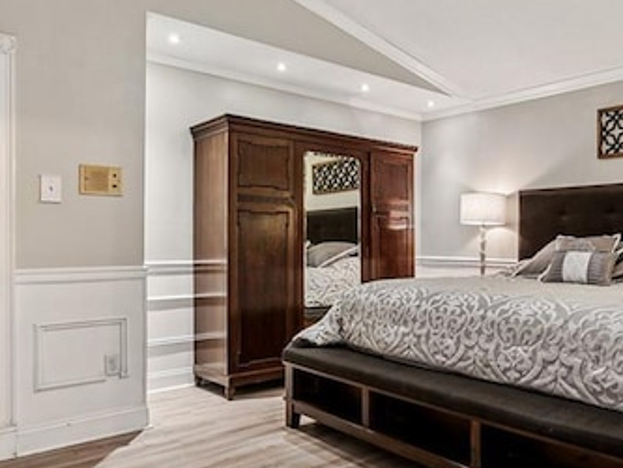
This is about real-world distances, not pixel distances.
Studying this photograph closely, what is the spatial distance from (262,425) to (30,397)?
1188mm

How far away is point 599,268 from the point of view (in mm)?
3193

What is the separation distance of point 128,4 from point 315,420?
255 cm

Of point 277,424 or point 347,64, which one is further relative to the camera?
point 347,64

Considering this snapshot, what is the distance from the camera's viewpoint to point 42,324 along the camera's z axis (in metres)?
3.09

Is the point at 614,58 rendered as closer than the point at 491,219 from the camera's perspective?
Yes

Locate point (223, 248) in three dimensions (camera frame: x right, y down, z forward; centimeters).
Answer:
(-57, 10, 395)

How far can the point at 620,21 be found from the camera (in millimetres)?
3521

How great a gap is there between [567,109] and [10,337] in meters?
4.12

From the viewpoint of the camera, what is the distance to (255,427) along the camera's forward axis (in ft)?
10.8

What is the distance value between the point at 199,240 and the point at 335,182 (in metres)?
1.11

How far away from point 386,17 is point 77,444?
3.36 m

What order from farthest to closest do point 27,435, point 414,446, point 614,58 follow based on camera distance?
point 614,58 → point 27,435 → point 414,446

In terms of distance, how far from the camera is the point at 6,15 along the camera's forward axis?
3.03 meters

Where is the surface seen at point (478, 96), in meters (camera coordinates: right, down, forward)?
(1.52, -1.24, 5.00)

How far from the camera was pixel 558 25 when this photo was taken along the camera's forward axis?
3.73 meters

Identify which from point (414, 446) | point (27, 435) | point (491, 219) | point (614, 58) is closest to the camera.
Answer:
point (414, 446)

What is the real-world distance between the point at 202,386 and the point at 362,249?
1596 millimetres

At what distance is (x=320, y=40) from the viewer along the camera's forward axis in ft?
13.6

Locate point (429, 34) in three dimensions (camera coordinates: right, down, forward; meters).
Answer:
(0.91, -1.50, 4.24)

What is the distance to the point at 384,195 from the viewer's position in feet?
15.7

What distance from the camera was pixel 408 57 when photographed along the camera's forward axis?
457 centimetres
